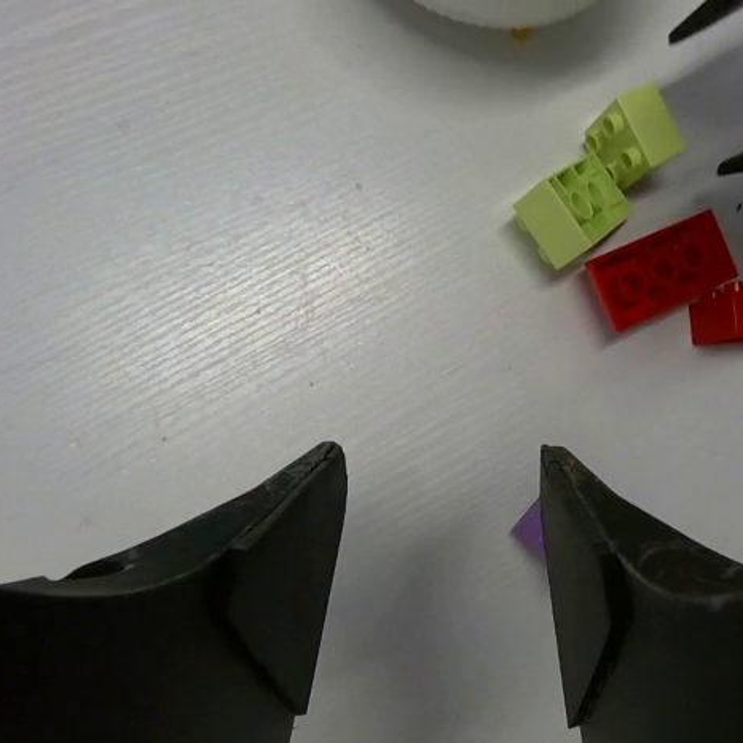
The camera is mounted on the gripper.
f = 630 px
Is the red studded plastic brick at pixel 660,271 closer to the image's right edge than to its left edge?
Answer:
Yes
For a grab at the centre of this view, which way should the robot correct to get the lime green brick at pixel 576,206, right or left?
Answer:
Right
